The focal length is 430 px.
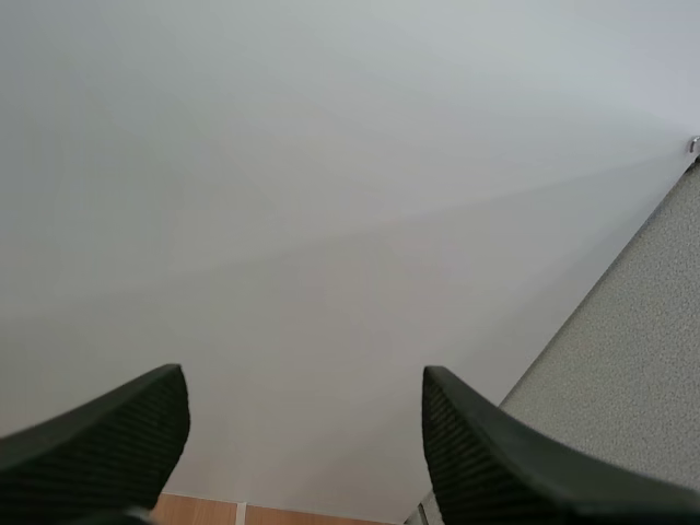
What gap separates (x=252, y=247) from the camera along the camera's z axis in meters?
0.39

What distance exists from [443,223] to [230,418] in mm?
327

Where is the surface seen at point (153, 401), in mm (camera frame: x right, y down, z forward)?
(-46, 31, 97)

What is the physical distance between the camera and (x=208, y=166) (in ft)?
1.15

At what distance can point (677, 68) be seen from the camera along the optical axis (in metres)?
0.36

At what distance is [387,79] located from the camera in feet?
1.09

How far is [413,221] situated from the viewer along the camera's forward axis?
40.1cm

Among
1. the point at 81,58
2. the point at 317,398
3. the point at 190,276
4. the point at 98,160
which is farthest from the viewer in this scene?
the point at 317,398

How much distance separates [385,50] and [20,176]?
0.30 metres

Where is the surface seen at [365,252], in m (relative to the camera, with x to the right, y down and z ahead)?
(0.013, -0.014, 0.411)

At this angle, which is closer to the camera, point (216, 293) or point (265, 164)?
point (265, 164)

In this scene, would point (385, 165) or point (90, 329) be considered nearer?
point (385, 165)

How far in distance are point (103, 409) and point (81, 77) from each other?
315 millimetres

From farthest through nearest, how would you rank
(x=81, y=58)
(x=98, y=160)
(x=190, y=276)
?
(x=190, y=276)
(x=98, y=160)
(x=81, y=58)

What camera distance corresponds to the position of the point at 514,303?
1.534 feet

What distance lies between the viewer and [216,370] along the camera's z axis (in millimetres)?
456

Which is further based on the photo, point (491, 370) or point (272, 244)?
point (491, 370)

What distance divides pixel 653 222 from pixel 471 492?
1.523 feet

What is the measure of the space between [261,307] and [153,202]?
0.464 feet

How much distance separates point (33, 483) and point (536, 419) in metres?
0.53

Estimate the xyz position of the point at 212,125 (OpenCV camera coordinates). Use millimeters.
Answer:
(-111, -112, 334)

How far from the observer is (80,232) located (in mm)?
364

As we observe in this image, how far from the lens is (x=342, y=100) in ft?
1.10
